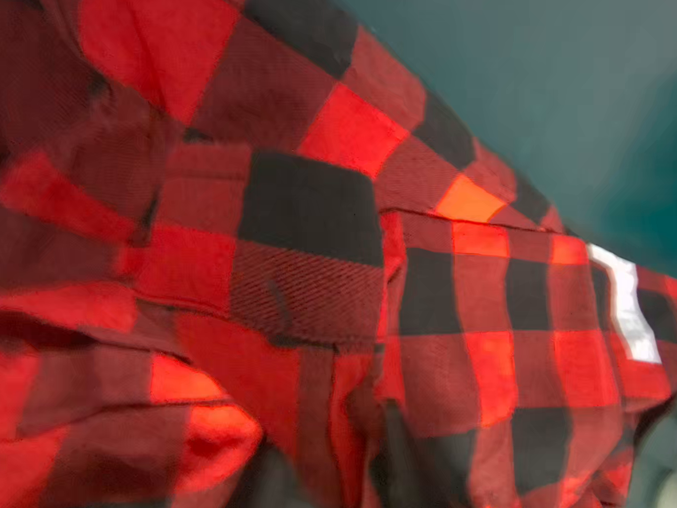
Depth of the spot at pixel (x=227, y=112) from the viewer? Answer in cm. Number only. 11.5
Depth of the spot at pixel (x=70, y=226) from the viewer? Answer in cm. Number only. 9.9
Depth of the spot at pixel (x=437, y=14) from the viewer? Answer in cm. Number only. 15.2
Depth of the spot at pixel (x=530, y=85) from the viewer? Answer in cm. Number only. 19.0
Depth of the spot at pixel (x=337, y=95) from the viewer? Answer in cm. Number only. 12.3
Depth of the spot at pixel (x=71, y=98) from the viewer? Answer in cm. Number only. 9.6
